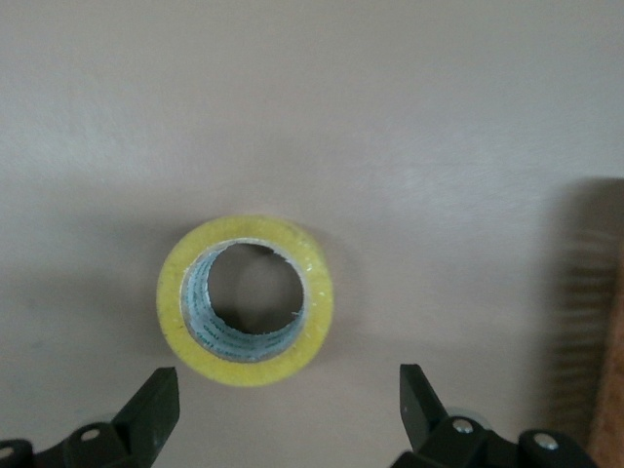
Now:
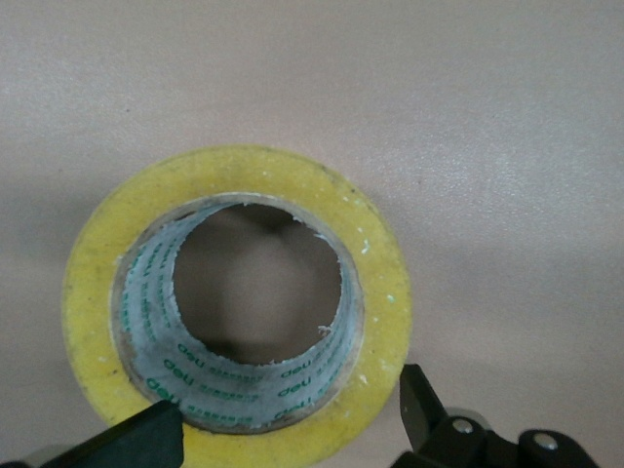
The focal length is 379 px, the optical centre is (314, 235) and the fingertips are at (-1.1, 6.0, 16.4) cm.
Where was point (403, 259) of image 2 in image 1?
[329, 274]
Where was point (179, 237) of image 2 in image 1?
[213, 257]
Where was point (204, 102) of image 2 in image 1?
[223, 182]
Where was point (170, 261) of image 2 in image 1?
[206, 271]
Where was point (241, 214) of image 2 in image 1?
[245, 244]
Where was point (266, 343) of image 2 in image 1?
[258, 313]
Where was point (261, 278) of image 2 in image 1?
[257, 279]
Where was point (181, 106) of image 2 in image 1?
[210, 185]
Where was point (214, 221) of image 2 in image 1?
[230, 248]
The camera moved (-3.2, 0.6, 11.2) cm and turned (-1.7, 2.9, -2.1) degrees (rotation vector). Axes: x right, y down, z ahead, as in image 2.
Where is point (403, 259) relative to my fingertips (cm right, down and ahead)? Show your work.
In image 1: (329, 274)
Lens distortion: small
Without the rotation = (329, 274) rotated by (1.7, -2.9, 2.1) degrees = (309, 263)
Parallax in x = 309 − 403 = -94 px
Pixels from centre = 309 − 314 = -5 px
Depth = (focal length × move right − pixels from centre × move ahead) ÷ parallax = (379 × (-3.2) − (-5) × 11.2) ÷ (-94) = (-1212.8 − (-56)) ÷ (-94) = -1156.8 ÷ (-94) = 12.3 cm
Right of the camera = (x − centre x) × depth ÷ focal length = (403 − 314) × 12.3 ÷ 379 = 2.9 cm
Down from the camera = (y − centre y) × depth ÷ focal length = (259 − 235) × 12.3 ÷ 379 = 0.8 cm
From the fingertips = (right, down, depth) − fingertips = (2.9, 0.8, 12.3) − (-1.1, 6.0, 16.4) = (4.0, -5.2, -4.1) cm
Is that point where the fingertips would close? no
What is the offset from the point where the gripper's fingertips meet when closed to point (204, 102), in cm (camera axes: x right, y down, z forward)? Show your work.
In image 1: (223, 182)
Lens distortion: small
Without the rotation = (223, 182) rotated by (1.7, -2.9, 2.1) degrees = (204, 166)
Parallax in y = 166 − 102 = 64 px
Pixels from centre = 166 − 235 = -69 px
Depth = (focal length × move down − pixels from centre × move ahead) ÷ parallax = (379 × 0.6 − (-69) × 11.2) ÷ 64 = (227.4 − (-772.8)) ÷ 64 = 1000.2 ÷ 64 = 15.6 cm
Right of the camera = (x − centre x) × depth ÷ focal length = (204 − 314) × 15.6 ÷ 379 = -4.5 cm
Down from the camera = (y − centre y) × depth ÷ focal length = (102 − 235) × 15.6 ÷ 379 = -5.5 cm
From the fingertips = (right, down, depth) − fingertips = (-4.5, -5.5, 15.6) − (-1.1, 6.0, 16.4) = (-3.4, -11.5, -0.8) cm
Is that point where the fingertips would close? no
